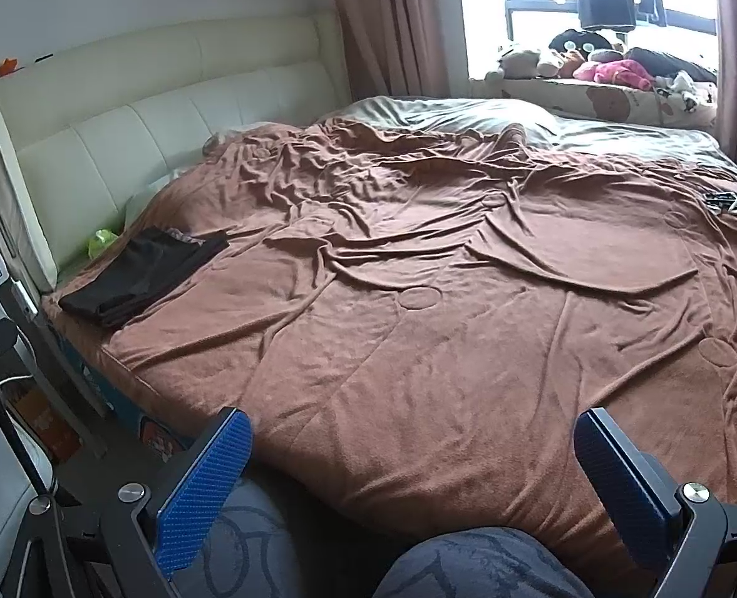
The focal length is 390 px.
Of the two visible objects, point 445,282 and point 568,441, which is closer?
point 568,441

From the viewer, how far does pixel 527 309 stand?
347mm

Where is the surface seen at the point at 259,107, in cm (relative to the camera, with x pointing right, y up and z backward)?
(-47.9, 80.1, -149.4)

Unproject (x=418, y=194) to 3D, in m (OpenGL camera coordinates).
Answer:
(0.082, 0.175, -0.646)

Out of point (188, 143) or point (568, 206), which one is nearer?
point (568, 206)

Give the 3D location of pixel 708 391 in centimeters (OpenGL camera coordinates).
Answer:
(25.9, -7.3, -21.4)

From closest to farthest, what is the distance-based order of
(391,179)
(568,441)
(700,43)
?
(568,441) → (391,179) → (700,43)

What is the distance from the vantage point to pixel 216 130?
131.3 cm

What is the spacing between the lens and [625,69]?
999 millimetres

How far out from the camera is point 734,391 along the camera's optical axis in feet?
0.667

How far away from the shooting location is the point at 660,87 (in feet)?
3.062

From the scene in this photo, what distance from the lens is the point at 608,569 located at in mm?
156

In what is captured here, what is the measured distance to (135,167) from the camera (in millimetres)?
1040

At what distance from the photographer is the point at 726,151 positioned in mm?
778

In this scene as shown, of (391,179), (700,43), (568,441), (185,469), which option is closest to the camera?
(185,469)

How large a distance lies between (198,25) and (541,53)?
134.7 centimetres

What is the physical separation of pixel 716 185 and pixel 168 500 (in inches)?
33.35

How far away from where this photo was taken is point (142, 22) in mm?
987

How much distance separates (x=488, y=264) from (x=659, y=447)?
0.274m

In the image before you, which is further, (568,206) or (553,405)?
(568,206)

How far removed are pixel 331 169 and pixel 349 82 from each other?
1301 millimetres

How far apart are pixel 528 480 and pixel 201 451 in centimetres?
19.9

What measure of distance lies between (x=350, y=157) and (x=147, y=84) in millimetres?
871
